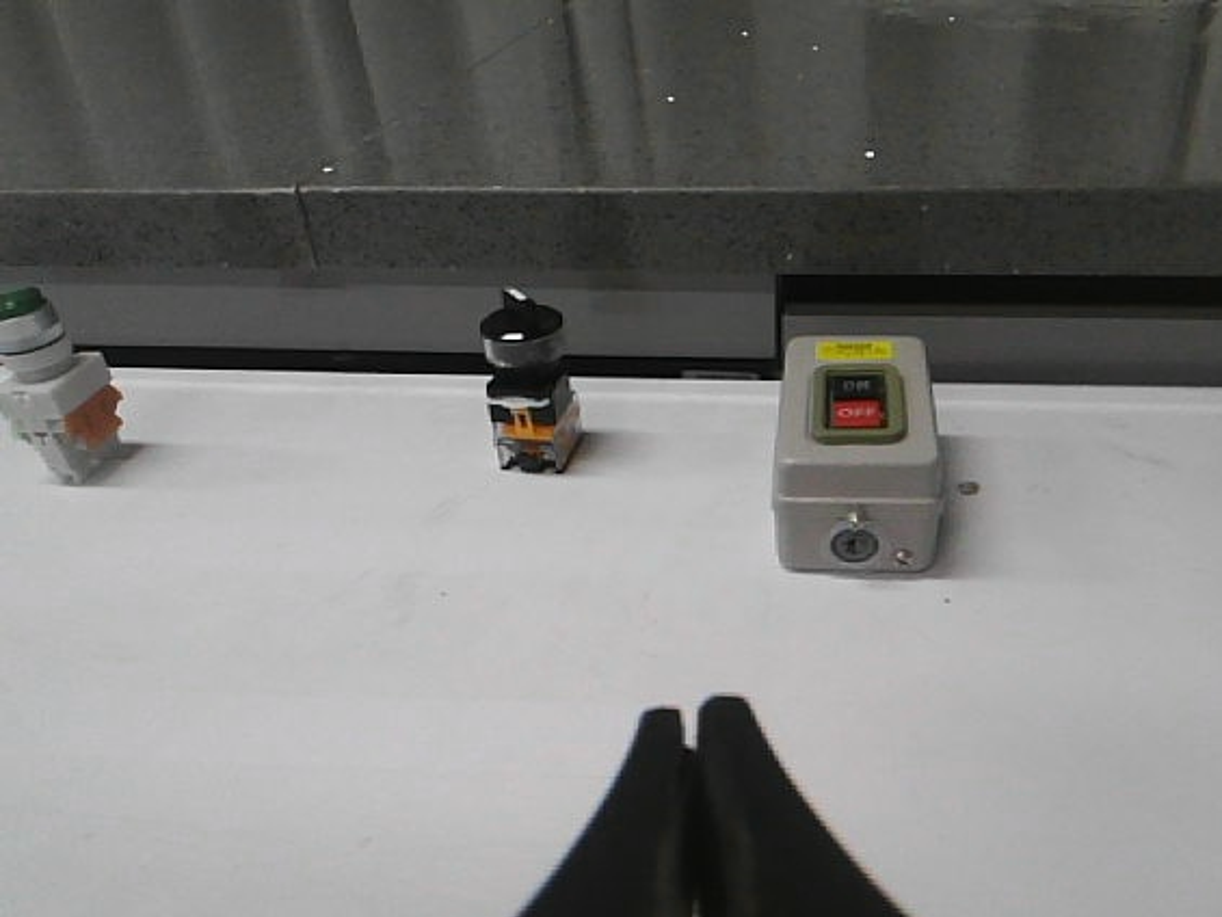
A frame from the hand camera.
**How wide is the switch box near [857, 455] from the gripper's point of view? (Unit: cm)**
5.6 cm

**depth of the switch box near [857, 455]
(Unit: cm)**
36.4 cm

